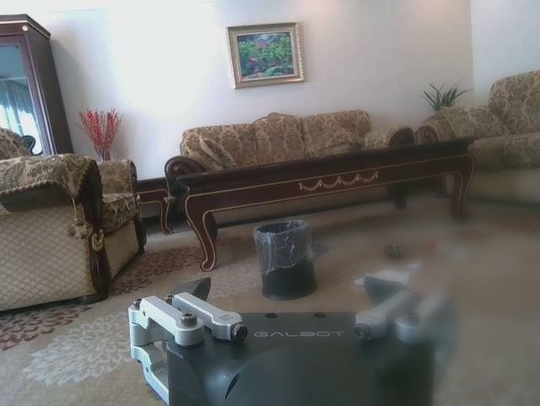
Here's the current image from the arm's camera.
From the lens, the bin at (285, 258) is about 1.23 meters away.
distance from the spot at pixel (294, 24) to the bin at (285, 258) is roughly 3.26 meters
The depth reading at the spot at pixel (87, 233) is 1.31 meters.
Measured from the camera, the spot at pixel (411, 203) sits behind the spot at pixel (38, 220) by 1.41 meters.
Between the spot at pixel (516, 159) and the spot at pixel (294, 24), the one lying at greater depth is the spot at pixel (294, 24).
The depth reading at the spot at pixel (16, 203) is 1.27 meters.
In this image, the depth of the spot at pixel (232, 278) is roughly 1.58 meters.
